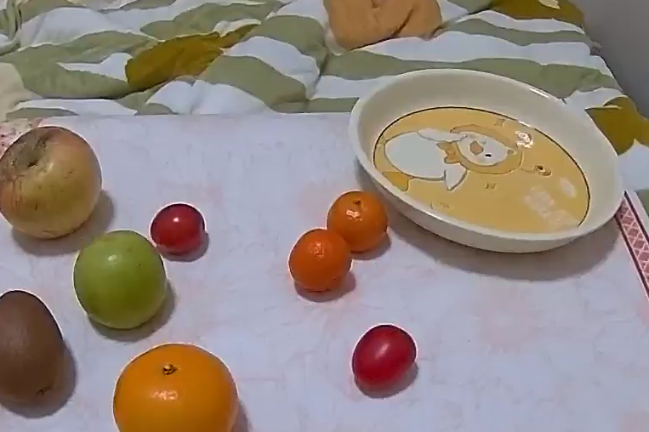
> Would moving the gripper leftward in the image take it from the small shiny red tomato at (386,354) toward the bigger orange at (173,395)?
Yes
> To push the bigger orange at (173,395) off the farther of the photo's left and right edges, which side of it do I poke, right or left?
Left
